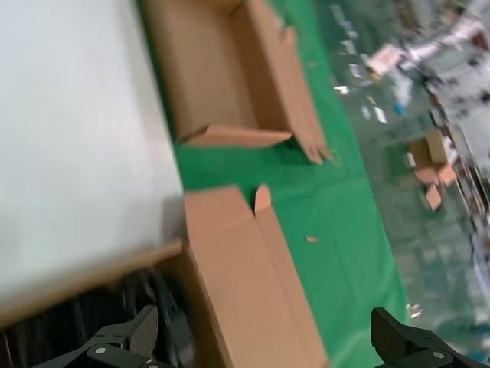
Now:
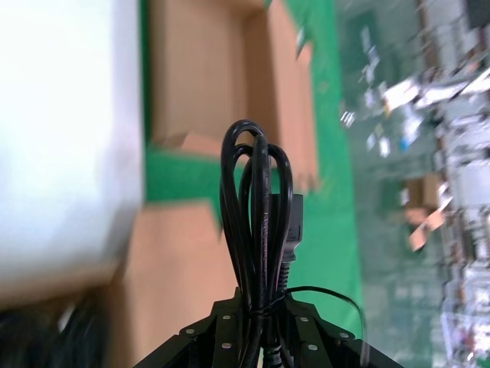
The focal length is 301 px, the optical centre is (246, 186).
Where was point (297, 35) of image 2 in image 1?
[278, 21]
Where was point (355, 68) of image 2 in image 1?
[336, 43]
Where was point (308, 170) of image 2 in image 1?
[317, 143]
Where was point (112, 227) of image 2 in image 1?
[163, 218]
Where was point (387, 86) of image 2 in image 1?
[369, 53]
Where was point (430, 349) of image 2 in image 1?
[471, 304]
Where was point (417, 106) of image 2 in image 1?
[404, 67]
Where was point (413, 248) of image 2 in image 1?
[432, 208]
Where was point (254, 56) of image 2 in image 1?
[245, 47]
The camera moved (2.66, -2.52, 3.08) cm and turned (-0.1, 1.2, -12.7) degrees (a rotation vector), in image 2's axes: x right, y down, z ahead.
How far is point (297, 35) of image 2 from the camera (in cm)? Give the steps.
In image 1: (278, 21)
Lens distortion: small
Corrected for the turn = (278, 21) rotated by (0.1, -1.2, 12.7) degrees = (307, 31)
Parallax in x = 307 − 297 = 10 px
Pixels from centre = 307 − 246 = 61 px
Depth = (focal length × move right − pixels from centre × move ahead) / parallax = (301 × 2.66 − 61 × 3.08) / 10 = (800.66 − 187.88) / 10 = 612.78 / 10 = 61.3 cm
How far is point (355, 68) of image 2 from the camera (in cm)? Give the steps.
In image 1: (336, 43)
Lens distortion: small
Corrected for the turn = (336, 43) rotated by (0.1, -1.2, 12.7) degrees = (358, 66)
Parallax in x = 358 − 355 = 3 px, too small to triangulate
Depth ≈ 305.7 cm
